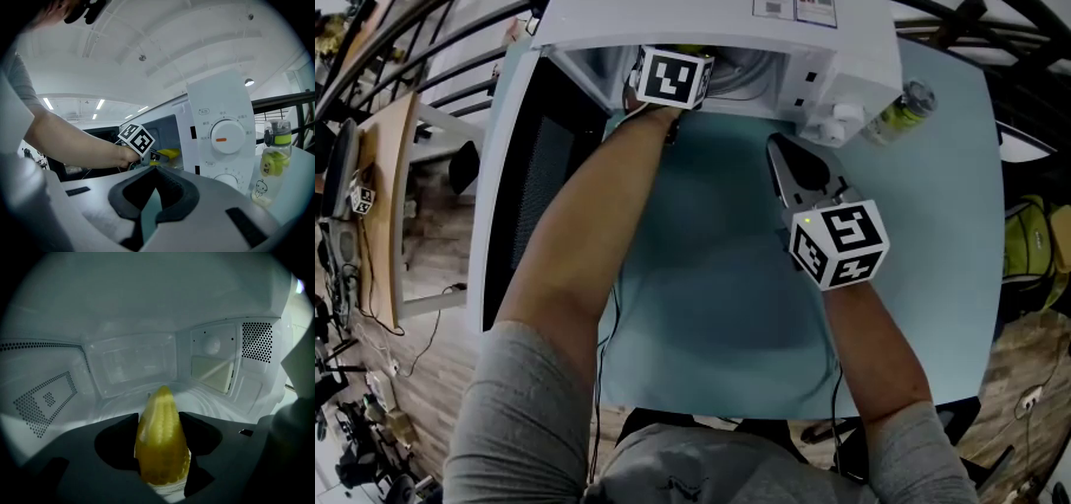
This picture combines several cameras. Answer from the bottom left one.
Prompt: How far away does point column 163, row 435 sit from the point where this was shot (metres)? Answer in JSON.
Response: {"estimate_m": 0.065}

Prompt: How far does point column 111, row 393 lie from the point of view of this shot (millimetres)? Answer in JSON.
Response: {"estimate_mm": 219}

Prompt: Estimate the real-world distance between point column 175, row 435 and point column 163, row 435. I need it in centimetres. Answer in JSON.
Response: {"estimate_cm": 1.3}

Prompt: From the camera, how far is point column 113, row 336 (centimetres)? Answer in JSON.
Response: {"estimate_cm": 18.2}

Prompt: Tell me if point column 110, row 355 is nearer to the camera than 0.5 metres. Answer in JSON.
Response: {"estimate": true}

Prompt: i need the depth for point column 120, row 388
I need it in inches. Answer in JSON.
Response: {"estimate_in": 9.1}

